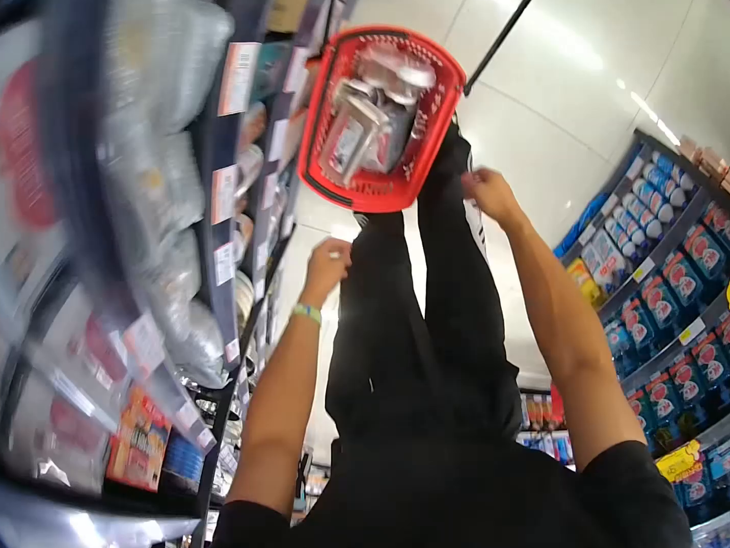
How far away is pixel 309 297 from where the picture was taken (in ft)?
1.623

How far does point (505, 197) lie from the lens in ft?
1.434

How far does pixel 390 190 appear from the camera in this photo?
86.3 cm

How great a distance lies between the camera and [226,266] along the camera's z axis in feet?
1.730

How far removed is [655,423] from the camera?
54.1cm

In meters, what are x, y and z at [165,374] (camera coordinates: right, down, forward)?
(-0.267, 0.132, 0.338)

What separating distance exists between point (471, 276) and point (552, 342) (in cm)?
24.7

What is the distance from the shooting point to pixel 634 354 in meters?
0.736

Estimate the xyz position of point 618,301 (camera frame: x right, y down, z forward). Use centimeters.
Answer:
(90.7, 10.7, 85.0)

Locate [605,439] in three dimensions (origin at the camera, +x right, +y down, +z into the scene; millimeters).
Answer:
(212, 154, 190)

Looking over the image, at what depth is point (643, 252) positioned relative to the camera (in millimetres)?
787

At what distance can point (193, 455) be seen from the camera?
611mm

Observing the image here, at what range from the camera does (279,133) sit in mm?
602
